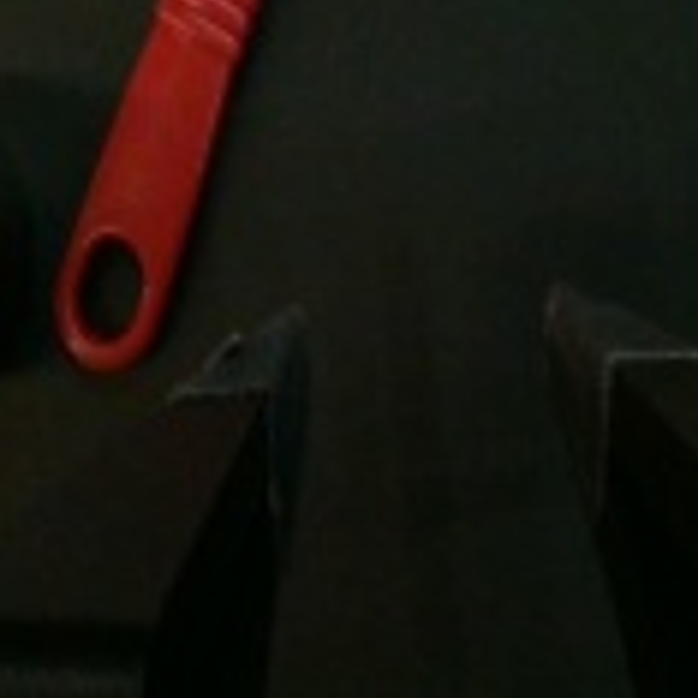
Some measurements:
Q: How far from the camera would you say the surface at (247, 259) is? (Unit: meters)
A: 0.224 m
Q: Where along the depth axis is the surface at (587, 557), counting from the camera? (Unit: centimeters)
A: 22.3 cm
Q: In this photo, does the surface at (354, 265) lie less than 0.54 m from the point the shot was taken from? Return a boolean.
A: true
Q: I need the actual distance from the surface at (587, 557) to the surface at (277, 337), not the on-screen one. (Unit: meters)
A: 0.117 m
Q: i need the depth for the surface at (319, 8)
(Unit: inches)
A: 8.6 in
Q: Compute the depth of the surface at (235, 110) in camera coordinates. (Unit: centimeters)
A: 22.1 cm
